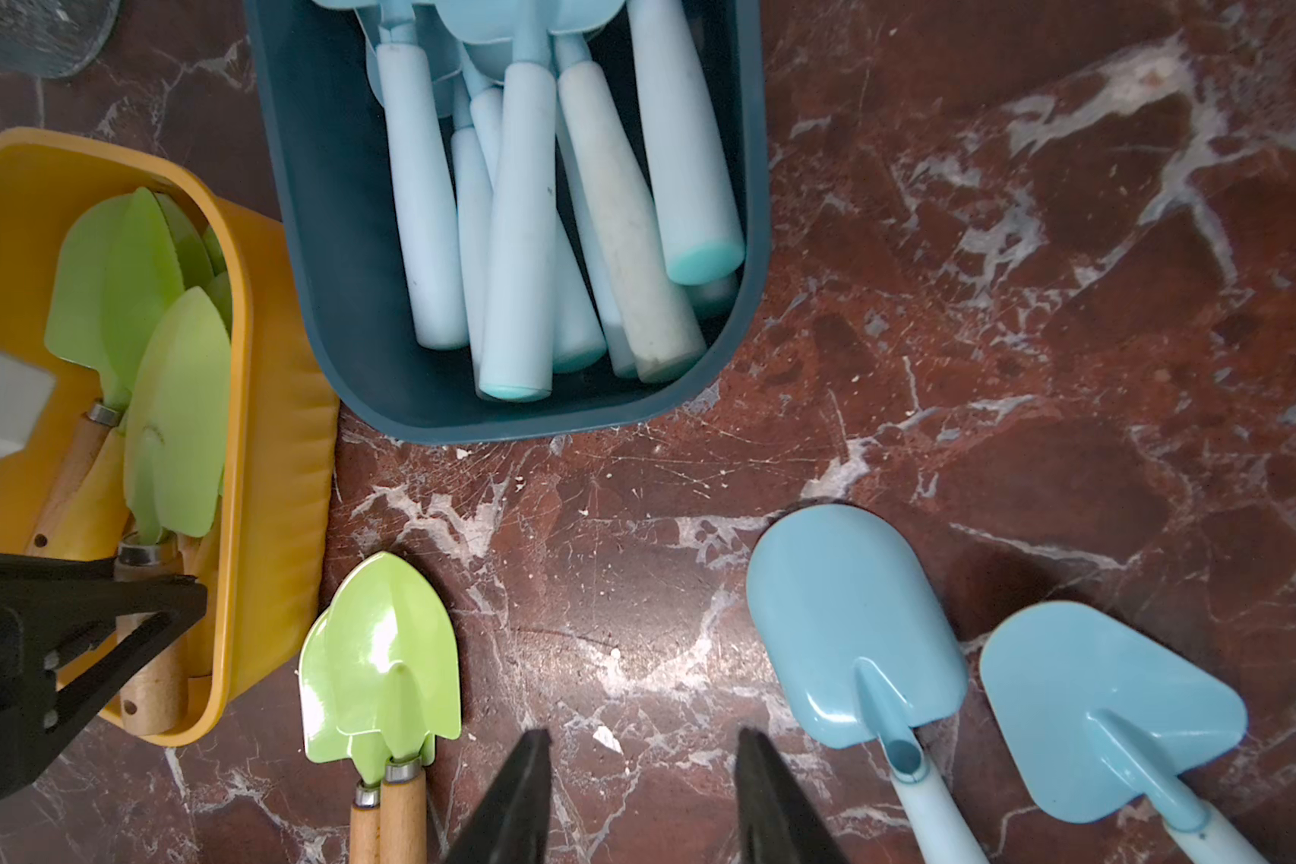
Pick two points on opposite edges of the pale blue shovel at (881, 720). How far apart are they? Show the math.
Actual size ≈ 5.9 cm
Endpoints: (825, 744), (967, 684)
Size in the image = sqrt((967 - 825)^2 + (744 - 684)^2) = 154 px
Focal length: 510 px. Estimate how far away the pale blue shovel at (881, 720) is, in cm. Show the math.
Depth = focal length * actual size / size in the image = 510 * 5.9 / 154 = 19.5 cm
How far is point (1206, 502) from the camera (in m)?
0.179
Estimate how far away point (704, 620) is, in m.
0.234
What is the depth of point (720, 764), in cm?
24.2
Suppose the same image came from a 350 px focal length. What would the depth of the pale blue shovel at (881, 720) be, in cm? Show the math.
Depth = focal length * actual size / size in the image = 350 * 5.9 / 154 = 13.4 cm
